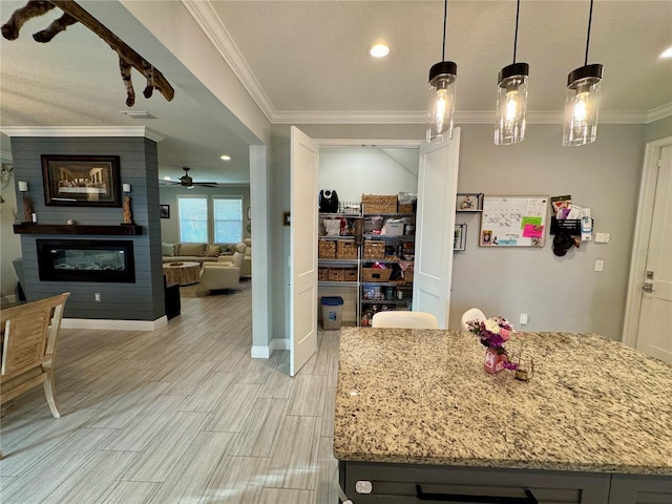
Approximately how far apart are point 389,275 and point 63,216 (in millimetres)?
4532

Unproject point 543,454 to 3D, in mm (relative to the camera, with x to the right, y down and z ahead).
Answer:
(577, 562, 753)

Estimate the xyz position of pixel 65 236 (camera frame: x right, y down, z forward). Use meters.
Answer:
(-3.69, -0.21, 3.69)

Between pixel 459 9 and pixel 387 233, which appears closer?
pixel 459 9

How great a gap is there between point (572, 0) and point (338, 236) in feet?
9.88

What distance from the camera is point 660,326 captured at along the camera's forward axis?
8.70 feet

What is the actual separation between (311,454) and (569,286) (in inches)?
120

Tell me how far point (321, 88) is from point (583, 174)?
9.15 feet

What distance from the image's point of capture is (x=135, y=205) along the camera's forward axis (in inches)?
143

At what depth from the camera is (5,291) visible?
4.57 m

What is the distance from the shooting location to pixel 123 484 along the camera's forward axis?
1.57 m

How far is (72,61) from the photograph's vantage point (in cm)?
196

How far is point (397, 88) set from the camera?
2.30 m

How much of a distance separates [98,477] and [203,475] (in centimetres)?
61

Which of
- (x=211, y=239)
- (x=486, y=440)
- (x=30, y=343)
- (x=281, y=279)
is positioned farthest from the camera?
(x=211, y=239)

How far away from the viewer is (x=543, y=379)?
113cm

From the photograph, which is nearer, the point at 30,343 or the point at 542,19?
the point at 542,19

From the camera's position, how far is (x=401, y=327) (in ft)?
5.98

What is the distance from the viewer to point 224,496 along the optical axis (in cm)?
151

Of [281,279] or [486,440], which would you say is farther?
[281,279]

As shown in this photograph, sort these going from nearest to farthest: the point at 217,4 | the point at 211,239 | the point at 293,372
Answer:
the point at 217,4, the point at 293,372, the point at 211,239

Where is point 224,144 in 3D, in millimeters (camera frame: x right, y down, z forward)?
(-1663, -1601, 4027)

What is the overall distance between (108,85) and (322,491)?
3.47 metres
